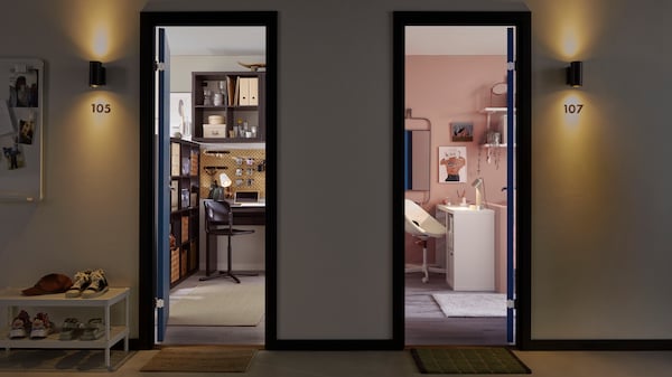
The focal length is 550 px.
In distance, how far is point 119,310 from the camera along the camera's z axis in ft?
11.7

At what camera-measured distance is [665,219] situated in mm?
3629

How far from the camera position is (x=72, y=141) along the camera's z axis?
358cm

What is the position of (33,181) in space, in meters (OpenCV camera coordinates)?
(-1.95, -0.04, 3.55)

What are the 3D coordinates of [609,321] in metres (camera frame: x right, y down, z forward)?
(1.79, 0.87, 3.60)

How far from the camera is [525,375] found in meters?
3.12

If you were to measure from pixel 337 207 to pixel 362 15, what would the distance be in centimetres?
127

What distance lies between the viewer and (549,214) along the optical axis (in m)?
3.60

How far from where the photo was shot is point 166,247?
382cm

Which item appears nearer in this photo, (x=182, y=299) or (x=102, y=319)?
(x=102, y=319)

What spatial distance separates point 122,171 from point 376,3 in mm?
1985

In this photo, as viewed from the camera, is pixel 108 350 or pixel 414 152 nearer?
pixel 108 350

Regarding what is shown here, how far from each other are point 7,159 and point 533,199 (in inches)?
135

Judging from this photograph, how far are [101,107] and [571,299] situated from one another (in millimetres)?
3307

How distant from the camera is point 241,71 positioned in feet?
22.6

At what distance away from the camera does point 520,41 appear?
360cm

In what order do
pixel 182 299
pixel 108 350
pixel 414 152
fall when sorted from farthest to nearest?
pixel 414 152, pixel 182 299, pixel 108 350

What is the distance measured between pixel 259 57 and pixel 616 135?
181 inches

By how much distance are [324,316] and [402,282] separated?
55cm

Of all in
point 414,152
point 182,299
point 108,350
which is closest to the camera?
point 108,350

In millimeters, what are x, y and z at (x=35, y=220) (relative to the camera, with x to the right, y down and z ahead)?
(-1954, 211, 3582)

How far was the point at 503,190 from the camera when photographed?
6.62 metres

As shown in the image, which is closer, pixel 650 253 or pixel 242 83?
pixel 650 253
